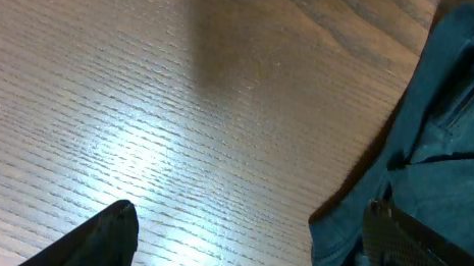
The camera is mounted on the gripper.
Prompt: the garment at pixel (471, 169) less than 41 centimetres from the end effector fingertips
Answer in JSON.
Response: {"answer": true}

